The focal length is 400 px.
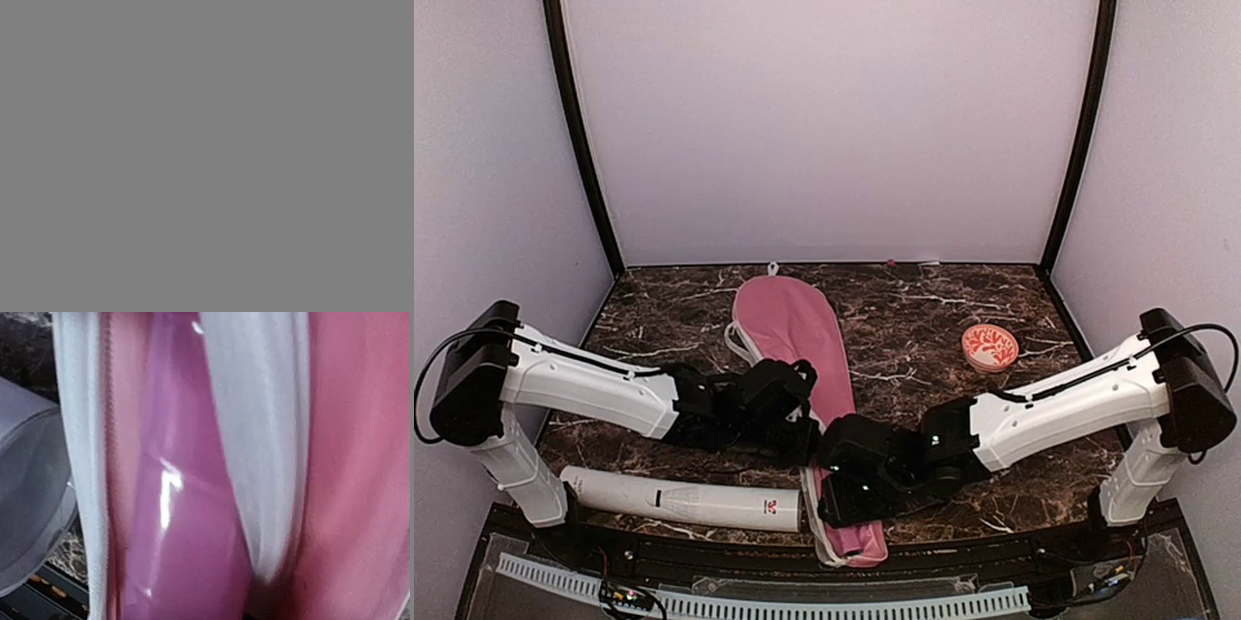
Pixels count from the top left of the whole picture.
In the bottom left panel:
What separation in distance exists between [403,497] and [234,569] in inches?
2.62

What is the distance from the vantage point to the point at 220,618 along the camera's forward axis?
0.249ft

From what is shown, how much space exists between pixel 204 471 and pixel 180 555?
0.052ft

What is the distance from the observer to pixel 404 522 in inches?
4.46

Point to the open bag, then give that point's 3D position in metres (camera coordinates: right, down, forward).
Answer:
[395, 381], at (0.052, -0.022, 0.100)

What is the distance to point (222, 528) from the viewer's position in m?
0.069

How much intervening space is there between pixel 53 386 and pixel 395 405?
0.378 feet

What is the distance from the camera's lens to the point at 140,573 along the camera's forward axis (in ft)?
0.237

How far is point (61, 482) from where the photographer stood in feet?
0.464

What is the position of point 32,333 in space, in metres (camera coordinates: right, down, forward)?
(-0.064, -0.049, 0.135)

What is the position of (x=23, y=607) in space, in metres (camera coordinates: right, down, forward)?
(-0.084, 0.070, 0.171)

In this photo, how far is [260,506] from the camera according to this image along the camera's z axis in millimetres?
70

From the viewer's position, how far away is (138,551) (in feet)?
0.237

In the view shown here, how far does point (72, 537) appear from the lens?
152mm

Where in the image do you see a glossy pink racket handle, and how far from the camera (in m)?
(178, 535), 0.069 m
